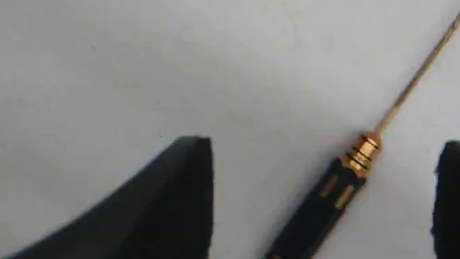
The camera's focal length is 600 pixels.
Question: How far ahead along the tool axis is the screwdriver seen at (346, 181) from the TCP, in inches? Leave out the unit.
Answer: 5.4

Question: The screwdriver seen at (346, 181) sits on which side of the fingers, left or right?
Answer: right

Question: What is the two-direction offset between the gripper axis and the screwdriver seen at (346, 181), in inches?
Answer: 0.5 right, then 3.6 down

